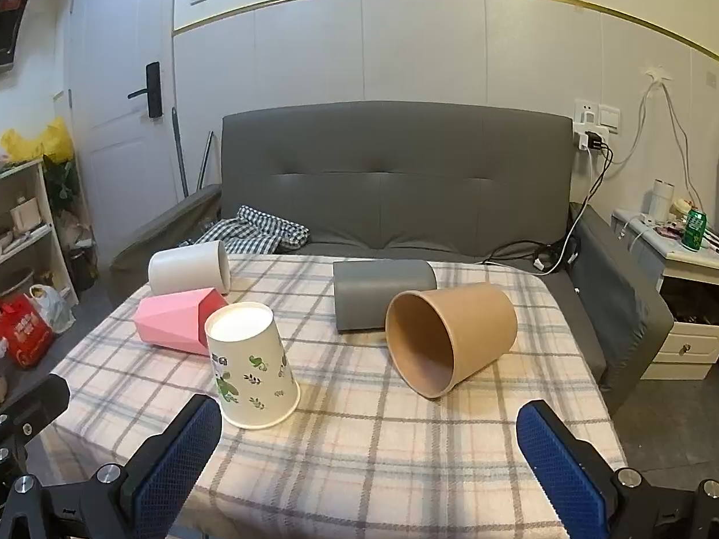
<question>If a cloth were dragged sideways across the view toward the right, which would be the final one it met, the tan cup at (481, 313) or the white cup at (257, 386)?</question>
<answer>The tan cup.</answer>
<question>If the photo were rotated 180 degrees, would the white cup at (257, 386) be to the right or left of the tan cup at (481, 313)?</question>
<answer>Right.</answer>
